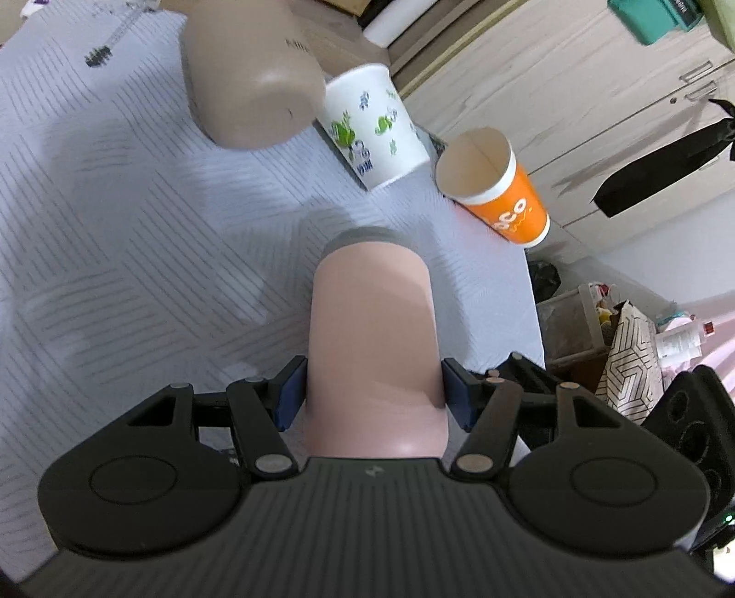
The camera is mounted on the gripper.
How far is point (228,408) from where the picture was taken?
Around 8.6cm.
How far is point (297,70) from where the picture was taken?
Around 15.0cm.
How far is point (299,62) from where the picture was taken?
Around 15.0cm.
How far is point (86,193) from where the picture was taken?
Around 12.6cm.
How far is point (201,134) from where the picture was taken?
Around 18.1cm.
